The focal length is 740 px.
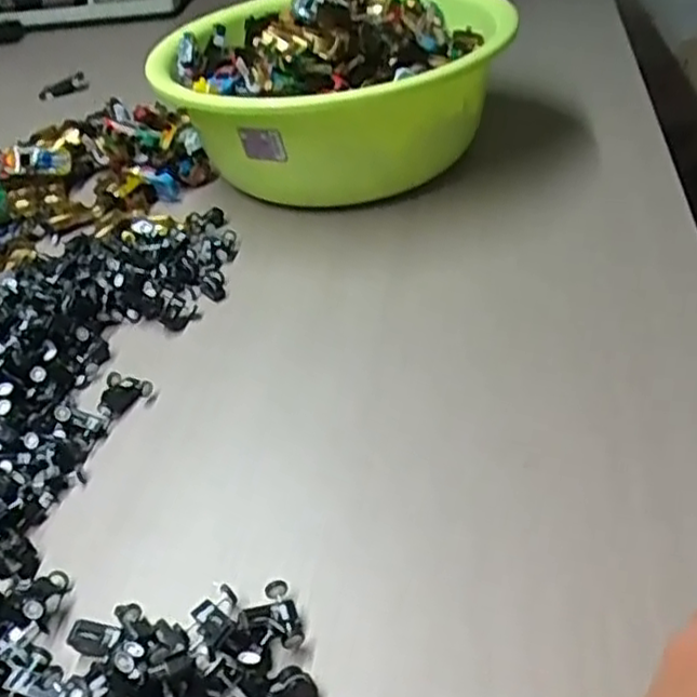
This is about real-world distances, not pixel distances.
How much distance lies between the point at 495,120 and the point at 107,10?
0.823m

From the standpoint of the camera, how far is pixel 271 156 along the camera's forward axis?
60.2 cm

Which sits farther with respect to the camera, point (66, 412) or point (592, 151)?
point (592, 151)

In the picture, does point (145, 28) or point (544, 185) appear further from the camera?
point (145, 28)

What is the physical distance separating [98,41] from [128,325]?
916 mm

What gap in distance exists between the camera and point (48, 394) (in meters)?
0.480

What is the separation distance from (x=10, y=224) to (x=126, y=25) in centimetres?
74.6

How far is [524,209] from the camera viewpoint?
0.704 m

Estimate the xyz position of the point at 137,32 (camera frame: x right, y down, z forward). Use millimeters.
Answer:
(-356, -534, 1263)

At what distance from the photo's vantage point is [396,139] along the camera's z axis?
58.3 centimetres

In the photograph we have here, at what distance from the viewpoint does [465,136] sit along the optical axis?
65.1 centimetres

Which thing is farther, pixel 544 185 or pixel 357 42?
pixel 544 185

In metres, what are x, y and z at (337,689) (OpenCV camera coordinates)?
(-0.005, 0.150, 0.323)

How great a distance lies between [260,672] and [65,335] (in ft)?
0.948

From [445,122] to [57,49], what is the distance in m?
0.948

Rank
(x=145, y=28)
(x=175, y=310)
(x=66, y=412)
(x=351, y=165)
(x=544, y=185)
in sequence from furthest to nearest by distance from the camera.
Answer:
(x=145, y=28), (x=544, y=185), (x=351, y=165), (x=175, y=310), (x=66, y=412)

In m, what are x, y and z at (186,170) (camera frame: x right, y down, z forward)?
(-0.155, -0.171, 0.713)

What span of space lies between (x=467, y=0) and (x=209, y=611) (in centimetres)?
61.7

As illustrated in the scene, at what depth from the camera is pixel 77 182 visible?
29.32 inches

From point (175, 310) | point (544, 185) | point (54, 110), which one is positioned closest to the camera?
point (175, 310)

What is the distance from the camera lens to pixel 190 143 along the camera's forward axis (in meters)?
0.748

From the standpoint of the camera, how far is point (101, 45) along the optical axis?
4.185ft

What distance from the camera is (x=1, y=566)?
376 mm
